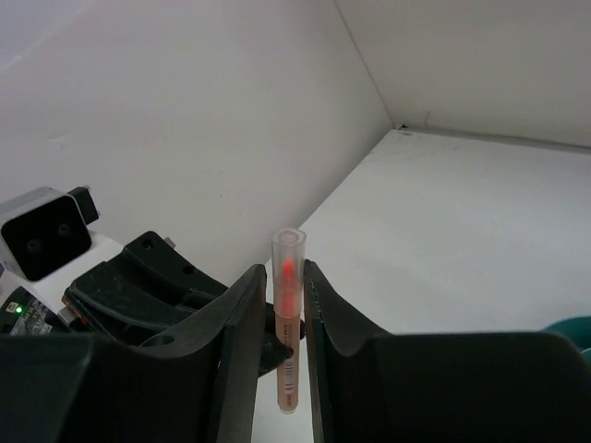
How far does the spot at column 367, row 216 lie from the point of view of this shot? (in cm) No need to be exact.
Roughly 75 centimetres.

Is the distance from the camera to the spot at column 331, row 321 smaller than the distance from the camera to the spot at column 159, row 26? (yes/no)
Yes.

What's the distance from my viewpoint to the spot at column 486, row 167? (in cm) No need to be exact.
Roughly 67 centimetres.

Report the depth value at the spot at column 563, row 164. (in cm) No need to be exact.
Roughly 59 centimetres.

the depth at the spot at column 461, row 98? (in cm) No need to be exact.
Roughly 72 centimetres.

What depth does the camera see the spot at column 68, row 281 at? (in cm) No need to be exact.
Roughly 21 centimetres.

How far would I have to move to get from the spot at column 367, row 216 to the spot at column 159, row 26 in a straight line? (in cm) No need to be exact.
Roughly 51 centimetres.

